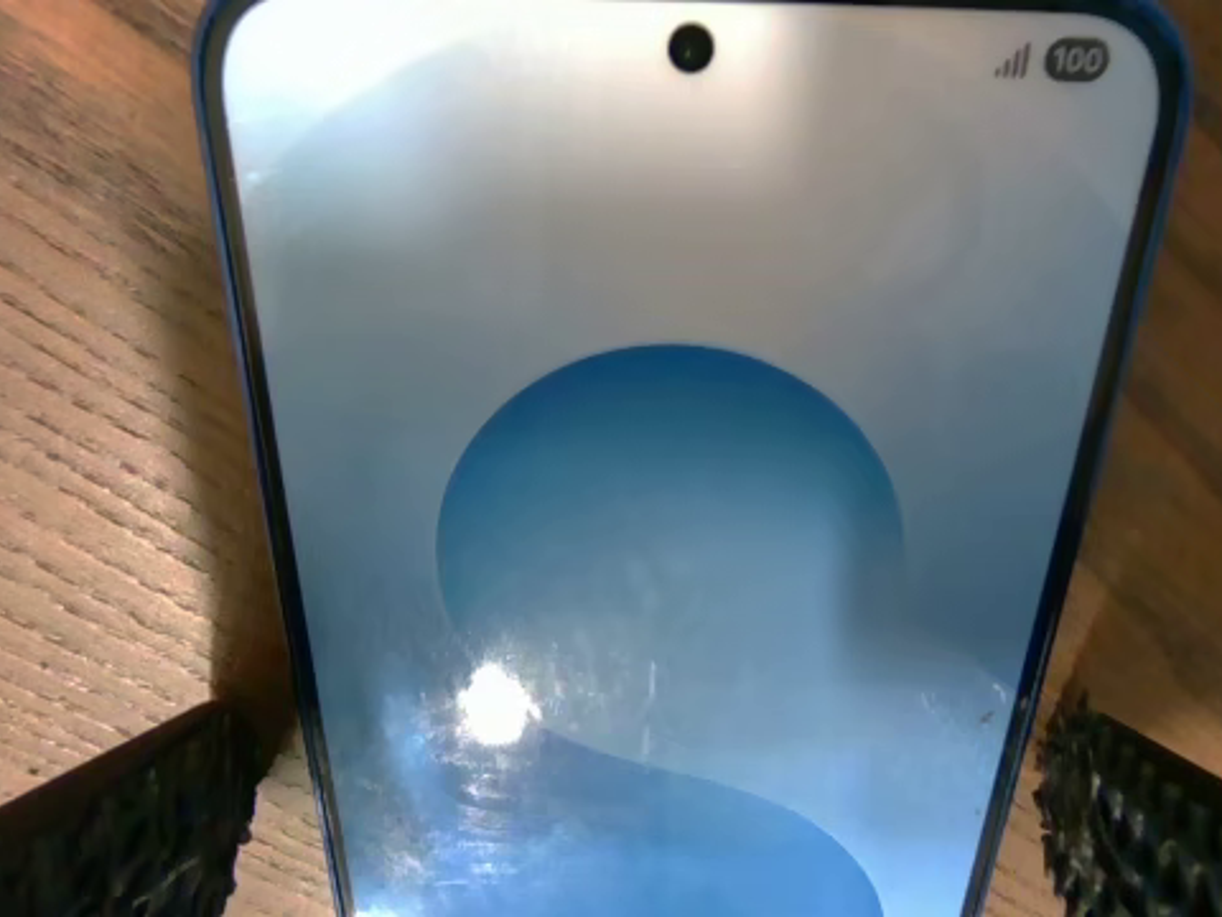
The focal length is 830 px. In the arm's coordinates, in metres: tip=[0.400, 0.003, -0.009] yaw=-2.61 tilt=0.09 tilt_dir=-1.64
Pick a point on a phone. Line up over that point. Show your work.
Phone: pixel (686, 263)
Spot straight below the gripper: (647, 751)
Gap right in the image ≈ 0.002 m
Gap up in the image ≈ 0.057 m
Image right, in the arm's axes = (cos(yaw), sin(yaw)) = (cos(-2.61), sin(-2.61)) = (-0.862, -0.507)
Image up, in the arm's axes = (-sin(yaw), cos(yaw)) = (0.507, -0.862)
Move = gap right · image right + gap up · image up = 0.002 · (-0.862, -0.507) + 0.057 · (0.507, -0.862) = (0.027, -0.050) m
Target = tip + move = (0.400, 0.003) + (0.027, -0.050) = (0.427, -0.047) m
Distance to move = √(0.027² + (-0.050)²) = 0.057 m
Lined up to begin with (within 0.02 m)? 0.057 ≥ 0.02, so no
